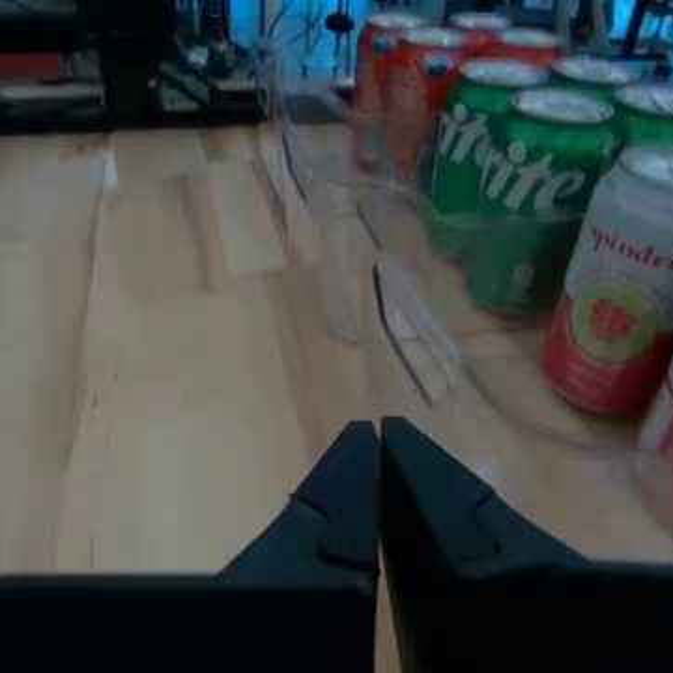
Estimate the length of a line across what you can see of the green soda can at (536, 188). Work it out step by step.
True span: about 13.1 cm
Opposite edges: (489, 308), (574, 92)
Apparent span = sqrt((574 - 489)^2 + (308 - 92)^2) = 232 px
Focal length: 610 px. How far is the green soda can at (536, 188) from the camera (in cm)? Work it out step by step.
Distance from the camera = focal length * true span / apparent span = 610 * 13.1 / 232 = 34.4 cm
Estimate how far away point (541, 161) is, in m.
0.324
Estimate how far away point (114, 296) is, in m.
0.396
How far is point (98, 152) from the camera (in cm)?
59.6
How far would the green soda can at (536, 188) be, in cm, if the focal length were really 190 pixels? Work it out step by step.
Distance from the camera = focal length * true span / apparent span = 190 * 13.1 / 232 = 10.7 cm
